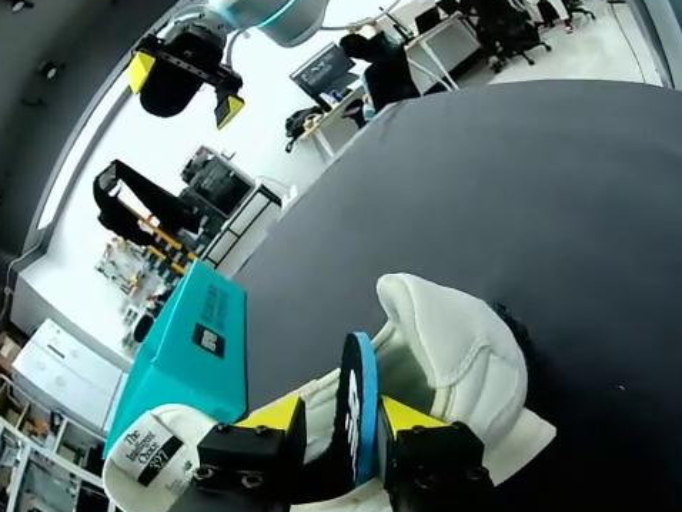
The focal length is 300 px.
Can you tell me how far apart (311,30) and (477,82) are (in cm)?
304.1

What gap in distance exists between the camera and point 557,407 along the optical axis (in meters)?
0.122

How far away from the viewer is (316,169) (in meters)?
3.037

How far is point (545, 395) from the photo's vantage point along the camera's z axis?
13.2 centimetres

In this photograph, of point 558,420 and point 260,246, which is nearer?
point 558,420

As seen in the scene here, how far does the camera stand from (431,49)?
2.858m

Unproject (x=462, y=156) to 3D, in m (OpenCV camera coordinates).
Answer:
(0.163, -0.137, 0.369)

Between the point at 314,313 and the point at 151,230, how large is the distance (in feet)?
7.816

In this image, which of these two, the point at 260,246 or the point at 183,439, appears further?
the point at 260,246

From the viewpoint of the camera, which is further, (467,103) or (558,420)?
(467,103)

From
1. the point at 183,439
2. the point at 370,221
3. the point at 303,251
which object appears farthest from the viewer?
the point at 303,251

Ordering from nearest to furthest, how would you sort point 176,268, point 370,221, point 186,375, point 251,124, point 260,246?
point 186,375
point 370,221
point 260,246
point 176,268
point 251,124

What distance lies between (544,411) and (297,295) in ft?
1.241

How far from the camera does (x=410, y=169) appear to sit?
1.502ft

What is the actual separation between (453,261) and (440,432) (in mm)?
210

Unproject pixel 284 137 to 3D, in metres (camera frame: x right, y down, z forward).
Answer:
(-0.560, -1.198, 2.839)

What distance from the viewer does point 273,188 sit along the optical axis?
297.1 centimetres

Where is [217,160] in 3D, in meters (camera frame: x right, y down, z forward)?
(-1.048, -0.836, 2.347)

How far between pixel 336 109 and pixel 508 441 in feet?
8.446

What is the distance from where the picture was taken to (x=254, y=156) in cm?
281.8

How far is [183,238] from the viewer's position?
227.4 cm

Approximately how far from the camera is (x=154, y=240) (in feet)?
7.349

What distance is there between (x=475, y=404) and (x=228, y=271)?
326.0 cm
